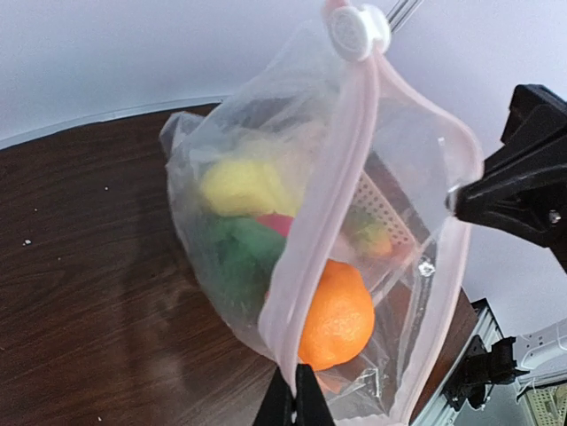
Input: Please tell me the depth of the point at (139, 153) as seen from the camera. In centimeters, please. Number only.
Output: 42.1
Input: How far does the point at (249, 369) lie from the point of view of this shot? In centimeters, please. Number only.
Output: 34.9
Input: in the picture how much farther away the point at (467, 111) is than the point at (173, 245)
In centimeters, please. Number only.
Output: 18.5
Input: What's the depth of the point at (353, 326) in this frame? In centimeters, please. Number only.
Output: 16.0
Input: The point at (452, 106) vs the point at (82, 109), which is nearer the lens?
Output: point at (82, 109)
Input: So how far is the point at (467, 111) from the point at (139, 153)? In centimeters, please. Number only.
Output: 67.3
